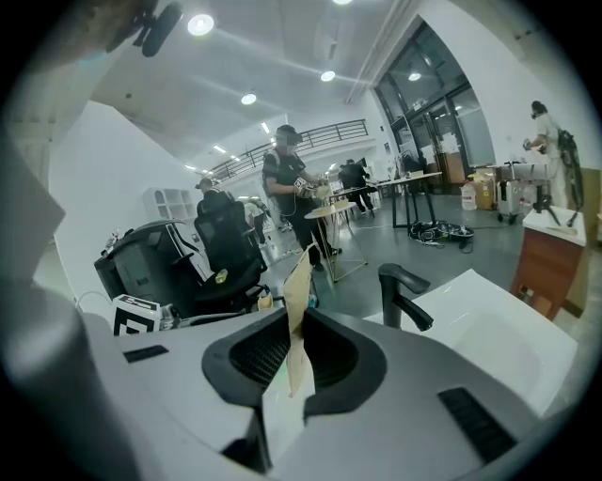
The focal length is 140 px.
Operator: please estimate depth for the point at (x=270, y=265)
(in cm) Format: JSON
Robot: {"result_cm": 230}
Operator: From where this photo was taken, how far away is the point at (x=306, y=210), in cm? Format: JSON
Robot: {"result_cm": 143}
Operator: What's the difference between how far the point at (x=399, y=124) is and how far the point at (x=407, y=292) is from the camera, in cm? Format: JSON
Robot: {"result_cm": 253}
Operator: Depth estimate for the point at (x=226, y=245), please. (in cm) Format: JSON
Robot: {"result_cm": 123}
